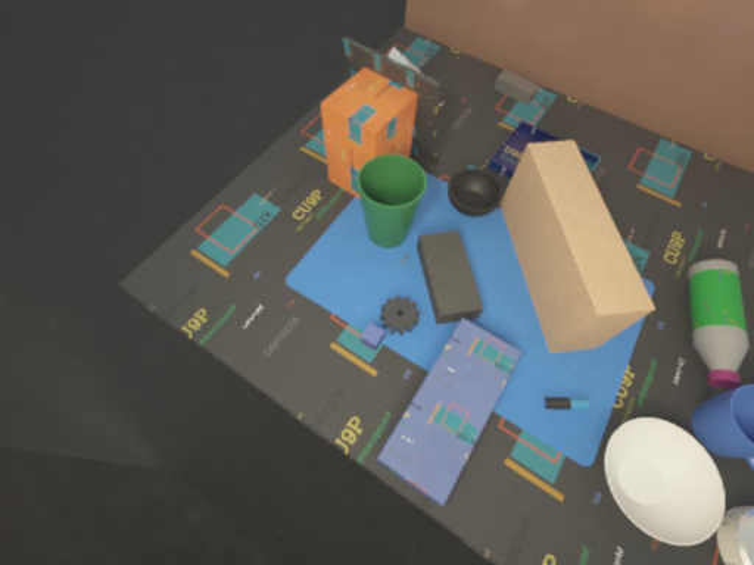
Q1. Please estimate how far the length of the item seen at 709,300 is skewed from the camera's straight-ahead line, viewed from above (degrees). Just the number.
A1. 13

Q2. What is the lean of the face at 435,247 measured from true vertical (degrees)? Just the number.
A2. 90

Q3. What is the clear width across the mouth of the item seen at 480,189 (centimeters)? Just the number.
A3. 7.4

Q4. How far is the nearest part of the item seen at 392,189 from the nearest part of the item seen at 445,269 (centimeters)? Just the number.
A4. 1.6

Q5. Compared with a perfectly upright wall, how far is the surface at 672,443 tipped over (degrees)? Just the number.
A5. 39

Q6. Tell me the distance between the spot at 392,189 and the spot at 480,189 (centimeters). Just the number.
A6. 15.5

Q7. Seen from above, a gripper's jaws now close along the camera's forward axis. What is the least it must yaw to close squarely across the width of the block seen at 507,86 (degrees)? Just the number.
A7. 38

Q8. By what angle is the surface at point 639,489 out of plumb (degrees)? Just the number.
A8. 90

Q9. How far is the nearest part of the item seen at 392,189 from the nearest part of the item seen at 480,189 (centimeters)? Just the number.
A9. 6.3

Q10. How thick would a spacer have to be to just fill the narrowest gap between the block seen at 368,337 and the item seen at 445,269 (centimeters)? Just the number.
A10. 7.2

